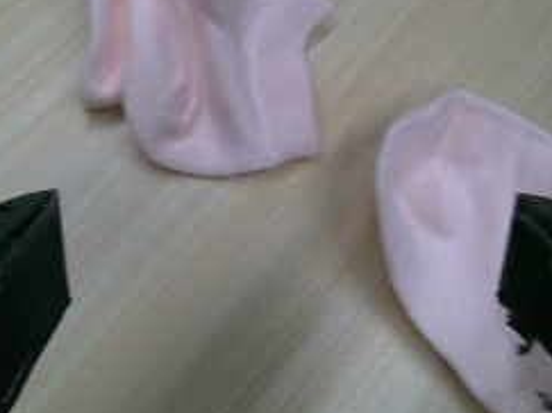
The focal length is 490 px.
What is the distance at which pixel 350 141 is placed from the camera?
175mm

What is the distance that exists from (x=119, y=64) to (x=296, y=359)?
10.7cm

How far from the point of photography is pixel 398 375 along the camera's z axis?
0.156 metres

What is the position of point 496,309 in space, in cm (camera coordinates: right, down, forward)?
(7.0, 3.3, 16.4)

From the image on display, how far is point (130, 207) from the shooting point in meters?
0.156

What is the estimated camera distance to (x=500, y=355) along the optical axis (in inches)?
6.29

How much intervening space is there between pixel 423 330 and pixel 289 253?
4.8cm

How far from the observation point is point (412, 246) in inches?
6.62

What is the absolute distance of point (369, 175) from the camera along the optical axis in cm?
17.3

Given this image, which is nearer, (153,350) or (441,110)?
(153,350)

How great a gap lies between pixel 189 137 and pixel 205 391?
7.9 cm

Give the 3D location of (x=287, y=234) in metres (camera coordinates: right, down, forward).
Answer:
(0.003, 0.009, 0.162)

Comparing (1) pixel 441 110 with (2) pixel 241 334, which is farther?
(1) pixel 441 110

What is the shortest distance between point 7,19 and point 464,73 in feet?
0.557

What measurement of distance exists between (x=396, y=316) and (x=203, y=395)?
0.212 feet

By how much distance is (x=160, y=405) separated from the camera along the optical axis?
142 millimetres

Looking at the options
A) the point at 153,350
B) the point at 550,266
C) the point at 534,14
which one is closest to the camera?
the point at 550,266

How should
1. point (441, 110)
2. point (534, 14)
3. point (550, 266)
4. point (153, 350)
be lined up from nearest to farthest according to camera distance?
point (550, 266) → point (153, 350) → point (441, 110) → point (534, 14)

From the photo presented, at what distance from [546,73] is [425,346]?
119mm

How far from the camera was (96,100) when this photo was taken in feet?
0.507

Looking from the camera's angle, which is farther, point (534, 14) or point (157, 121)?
point (534, 14)

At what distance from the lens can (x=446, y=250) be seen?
0.557 ft

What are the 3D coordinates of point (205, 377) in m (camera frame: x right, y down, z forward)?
(-0.021, 0.051, 0.146)
